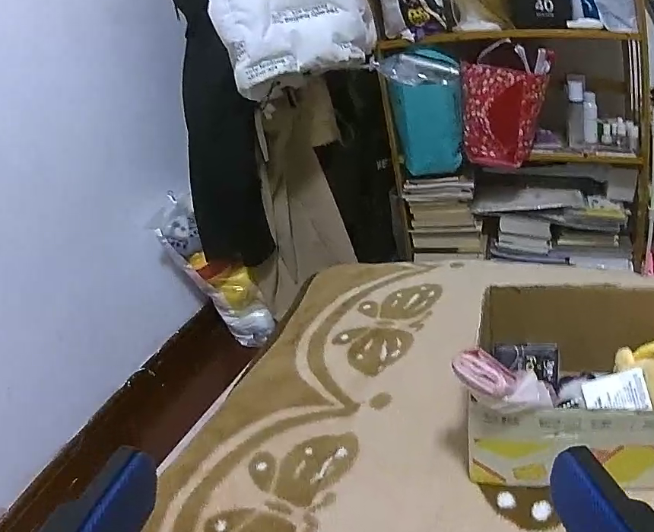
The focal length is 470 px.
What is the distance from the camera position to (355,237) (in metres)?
1.344

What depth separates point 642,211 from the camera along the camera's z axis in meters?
1.035

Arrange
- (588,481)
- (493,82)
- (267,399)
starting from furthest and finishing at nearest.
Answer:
1. (493,82)
2. (267,399)
3. (588,481)

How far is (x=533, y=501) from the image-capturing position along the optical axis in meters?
0.327

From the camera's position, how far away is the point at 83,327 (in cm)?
108.3

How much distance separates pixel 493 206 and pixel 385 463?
3.199 feet

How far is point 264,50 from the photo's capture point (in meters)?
0.848

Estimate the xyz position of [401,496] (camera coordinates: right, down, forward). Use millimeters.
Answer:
(62, 196, 363)

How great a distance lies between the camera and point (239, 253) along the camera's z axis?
1.231 m

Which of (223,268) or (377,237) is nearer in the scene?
(223,268)

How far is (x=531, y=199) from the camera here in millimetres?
1186

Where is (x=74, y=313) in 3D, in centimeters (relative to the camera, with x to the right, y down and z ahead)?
(-63.8, 10.6, 105.9)

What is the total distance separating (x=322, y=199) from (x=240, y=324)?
0.439m

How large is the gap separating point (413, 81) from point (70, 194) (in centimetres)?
87.7

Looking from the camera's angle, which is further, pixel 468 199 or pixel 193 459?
pixel 468 199

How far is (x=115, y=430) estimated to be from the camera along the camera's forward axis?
3.736 ft

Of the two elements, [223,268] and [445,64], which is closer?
[445,64]

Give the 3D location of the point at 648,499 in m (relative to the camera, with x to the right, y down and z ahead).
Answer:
(0.268, 0.188, 0.287)

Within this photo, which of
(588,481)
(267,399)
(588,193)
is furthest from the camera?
(588,193)

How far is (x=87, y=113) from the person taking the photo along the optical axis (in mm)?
1038

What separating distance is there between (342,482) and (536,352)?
21.9cm

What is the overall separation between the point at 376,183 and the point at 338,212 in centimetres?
16.2

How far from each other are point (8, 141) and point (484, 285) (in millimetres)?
1026
